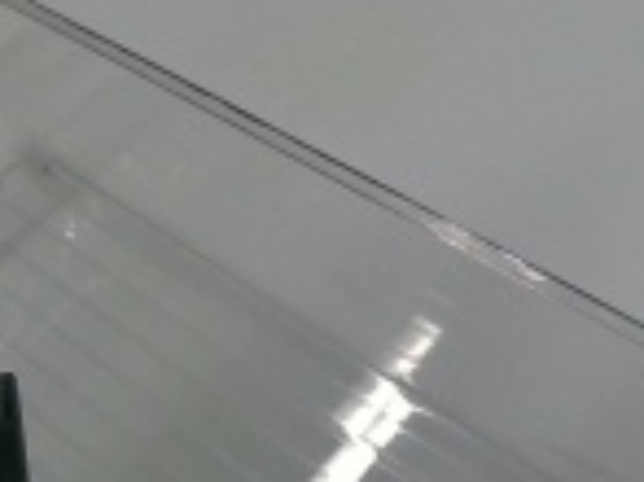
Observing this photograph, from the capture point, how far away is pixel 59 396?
0.26 metres

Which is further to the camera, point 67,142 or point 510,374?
point 67,142

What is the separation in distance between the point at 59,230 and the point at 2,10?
0.07m

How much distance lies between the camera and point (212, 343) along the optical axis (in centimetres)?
25.8

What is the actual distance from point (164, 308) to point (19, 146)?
8.4 cm

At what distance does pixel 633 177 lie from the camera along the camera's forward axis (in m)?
0.27

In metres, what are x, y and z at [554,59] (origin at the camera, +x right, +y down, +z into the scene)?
(0.073, -0.056, 0.298)

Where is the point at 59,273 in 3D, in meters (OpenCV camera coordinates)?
(-0.074, 0.010, 0.281)

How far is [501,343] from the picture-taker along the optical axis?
24.5cm

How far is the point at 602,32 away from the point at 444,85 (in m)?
0.05

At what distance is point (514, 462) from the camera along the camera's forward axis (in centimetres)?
22.5

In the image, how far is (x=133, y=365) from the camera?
0.26 meters

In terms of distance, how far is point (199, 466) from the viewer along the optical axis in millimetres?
239

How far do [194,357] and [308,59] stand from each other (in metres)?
0.11

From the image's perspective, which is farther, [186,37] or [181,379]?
[186,37]

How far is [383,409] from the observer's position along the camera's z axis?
0.24 m

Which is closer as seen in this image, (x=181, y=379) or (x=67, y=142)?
(x=181, y=379)

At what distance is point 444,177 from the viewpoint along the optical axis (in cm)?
27.9

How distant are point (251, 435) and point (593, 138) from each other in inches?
5.18

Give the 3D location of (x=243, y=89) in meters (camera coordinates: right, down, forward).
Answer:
(-0.024, -0.047, 0.313)

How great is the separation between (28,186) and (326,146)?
0.301ft
